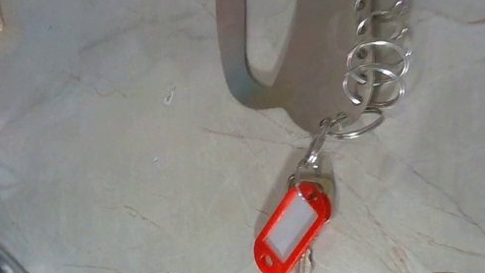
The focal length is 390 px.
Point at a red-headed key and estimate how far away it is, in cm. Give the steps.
Location: (304, 209)
Edges: (272, 215), (311, 243)
Size in pixels = √((311 - 272)² + (243 - 215)²) = 48 px
Real size ≈ 2.2 cm
Depth = focal length × real size / size in pixels = 390 × 2.2 / 48 = 17.9 cm
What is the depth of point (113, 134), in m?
0.238
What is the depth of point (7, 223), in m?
0.300
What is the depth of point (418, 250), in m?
0.146
